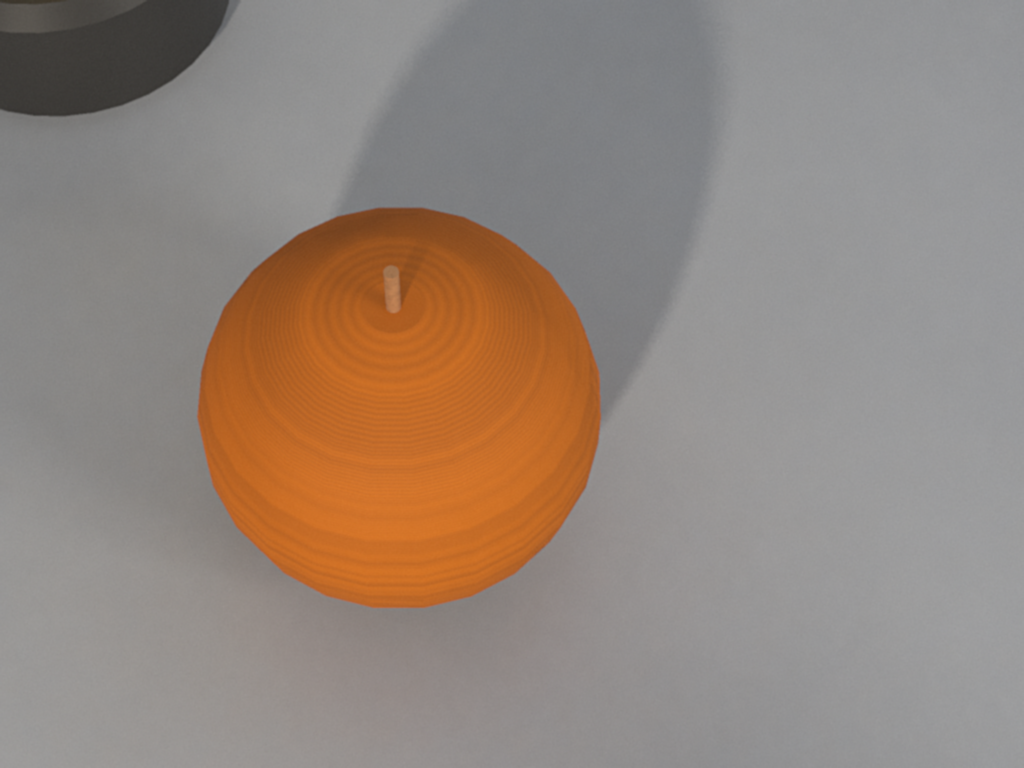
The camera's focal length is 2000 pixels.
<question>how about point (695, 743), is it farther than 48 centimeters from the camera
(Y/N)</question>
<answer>N</answer>
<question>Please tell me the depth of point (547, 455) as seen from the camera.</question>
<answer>Around 33.6 centimeters</answer>
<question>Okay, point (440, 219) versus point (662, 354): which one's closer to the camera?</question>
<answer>Point (440, 219)</answer>
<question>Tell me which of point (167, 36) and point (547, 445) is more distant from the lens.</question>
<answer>Point (167, 36)</answer>
